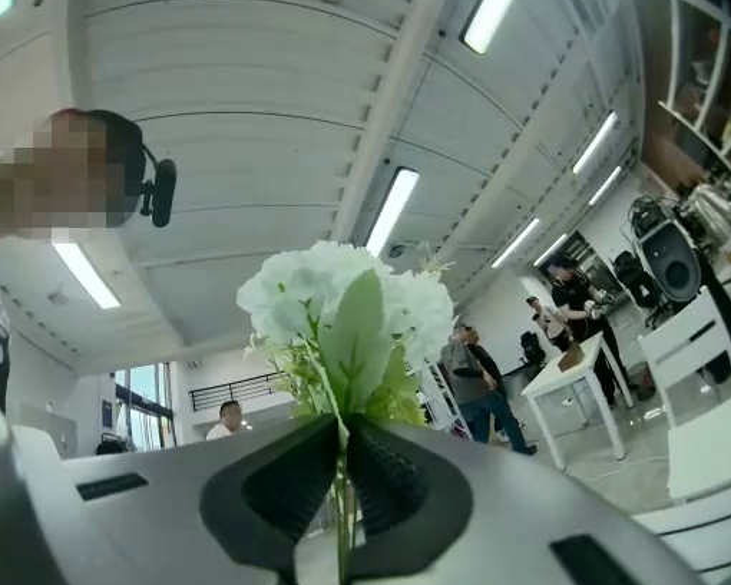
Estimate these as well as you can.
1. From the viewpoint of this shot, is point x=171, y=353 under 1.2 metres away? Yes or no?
no
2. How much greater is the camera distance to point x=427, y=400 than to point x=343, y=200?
In this image, point x=427, y=400 is behind point x=343, y=200 by roughly 0.88 metres.
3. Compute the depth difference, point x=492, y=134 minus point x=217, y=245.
Along the optical axis, point x=492, y=134 is offset behind point x=217, y=245 by 0.27 metres.
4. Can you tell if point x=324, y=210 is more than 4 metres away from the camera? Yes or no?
no
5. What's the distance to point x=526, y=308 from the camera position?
Measured from the camera, point x=526, y=308 is 4.79 metres away.
